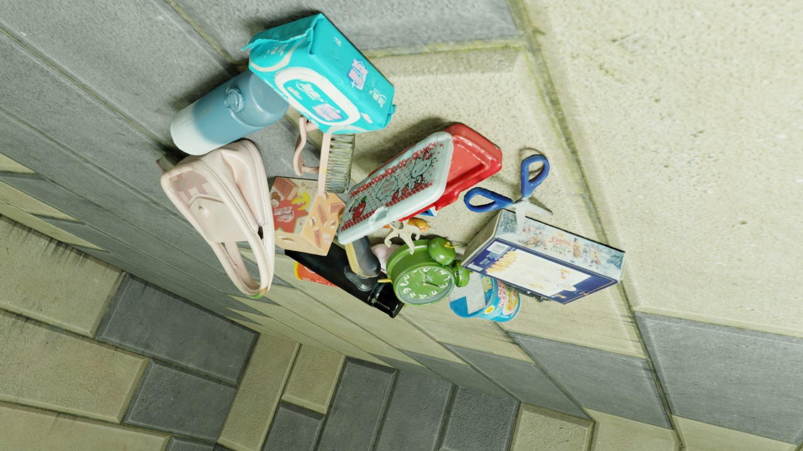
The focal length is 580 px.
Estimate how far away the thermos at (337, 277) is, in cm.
108.8
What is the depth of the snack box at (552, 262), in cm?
83.5
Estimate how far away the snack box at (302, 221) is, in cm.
90.1
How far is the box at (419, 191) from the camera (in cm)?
65.5
